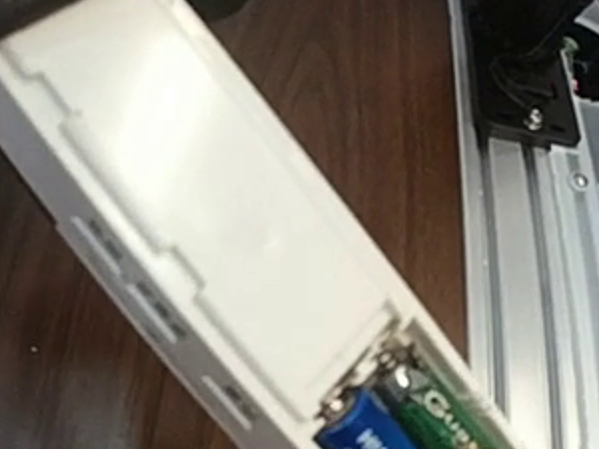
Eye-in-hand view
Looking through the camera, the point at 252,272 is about 3 inches away.
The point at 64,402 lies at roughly 10 inches from the camera.
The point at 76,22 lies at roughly 3 inches from the camera.
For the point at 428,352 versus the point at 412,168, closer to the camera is the point at 428,352.
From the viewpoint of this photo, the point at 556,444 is 11 inches away.
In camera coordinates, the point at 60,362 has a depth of 11 inches.
